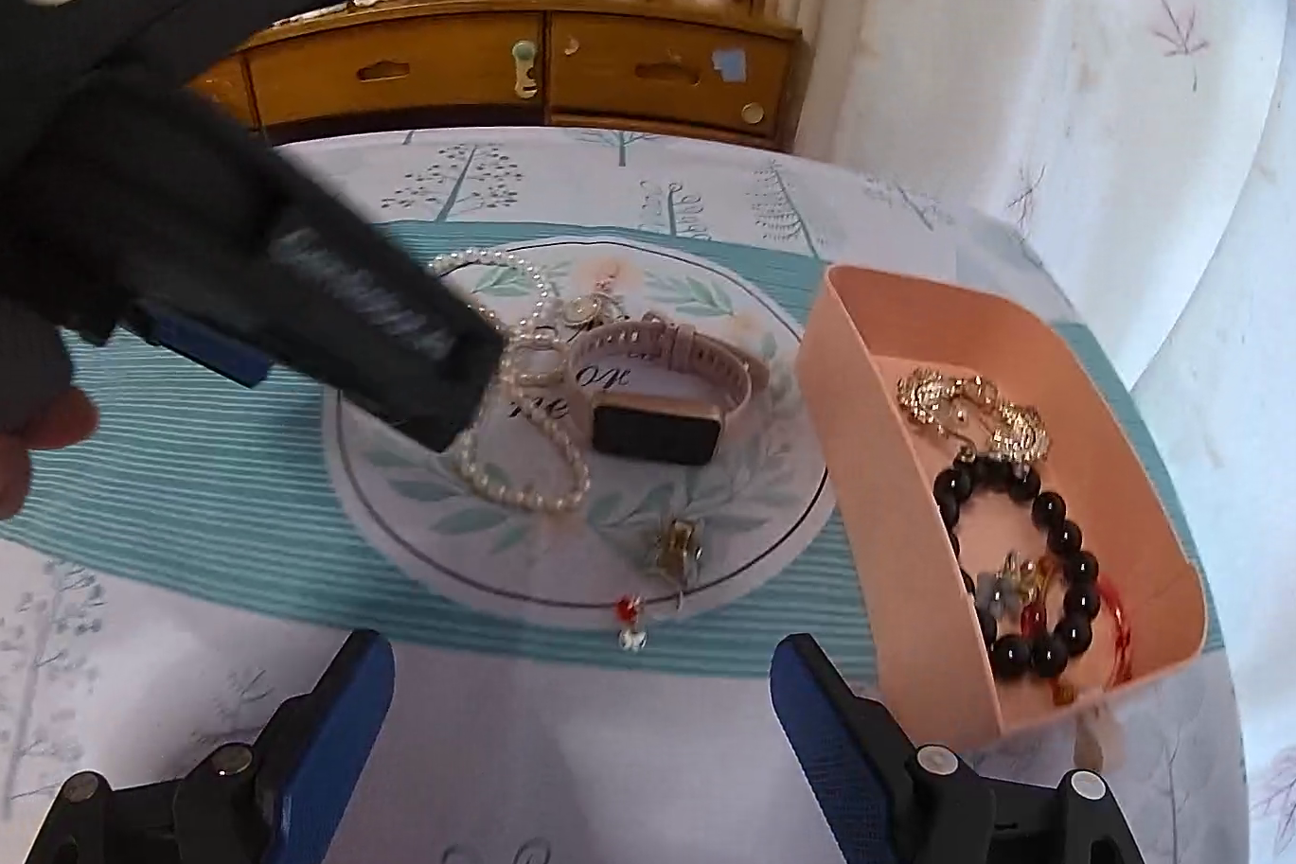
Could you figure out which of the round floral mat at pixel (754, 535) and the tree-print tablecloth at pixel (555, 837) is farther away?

The round floral mat

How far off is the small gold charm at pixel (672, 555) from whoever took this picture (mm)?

Approximately 177 millimetres

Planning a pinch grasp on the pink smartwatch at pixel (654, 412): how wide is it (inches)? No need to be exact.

Approximately 3 inches

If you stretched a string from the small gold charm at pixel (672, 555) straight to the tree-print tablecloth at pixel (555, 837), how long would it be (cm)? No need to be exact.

Approximately 9 centimetres

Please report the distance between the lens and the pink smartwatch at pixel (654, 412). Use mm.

Approximately 180 millimetres

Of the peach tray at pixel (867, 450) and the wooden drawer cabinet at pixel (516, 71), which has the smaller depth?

The peach tray

